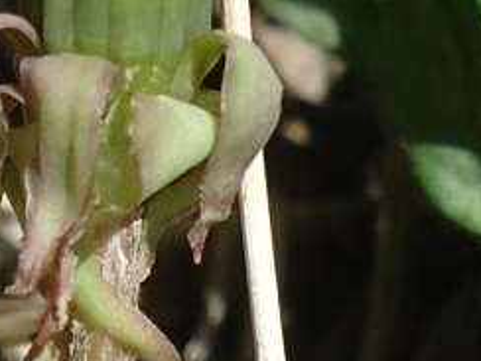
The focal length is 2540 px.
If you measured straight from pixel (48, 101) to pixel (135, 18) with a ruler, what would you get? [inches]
roughly 0.2 in

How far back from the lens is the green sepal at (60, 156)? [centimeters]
roughly 10.5 cm

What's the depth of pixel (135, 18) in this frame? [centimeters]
roughly 10.8 cm

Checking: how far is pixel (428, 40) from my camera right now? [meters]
roughly 0.151 m

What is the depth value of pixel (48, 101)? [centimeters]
roughly 10.5 cm

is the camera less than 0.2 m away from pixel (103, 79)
yes

